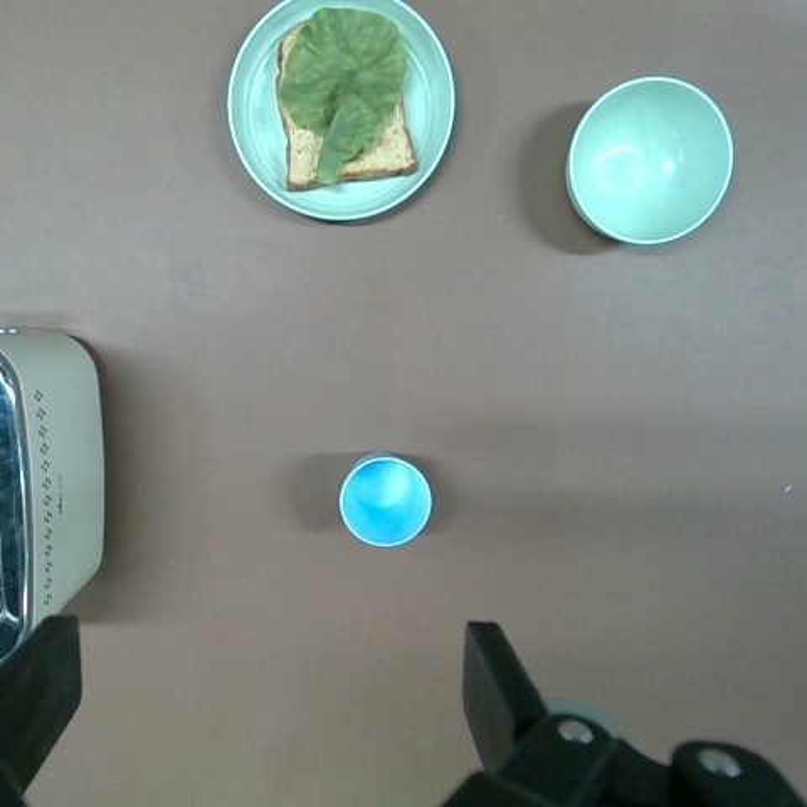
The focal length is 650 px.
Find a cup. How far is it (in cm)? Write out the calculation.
Position in the image: (385, 496)
Endpoints: (365, 542), (406, 461)
Apparent span = sqrt((406 - 365)^2 + (542 - 461)^2) = 91 px
Actual span ≈ 8.5 cm
Distance = focal length * actual span / apparent span = 650 * 8.5 / 91 = 60.7 cm
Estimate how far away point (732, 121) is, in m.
0.585
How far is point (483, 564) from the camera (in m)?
0.642
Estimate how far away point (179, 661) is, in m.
0.663
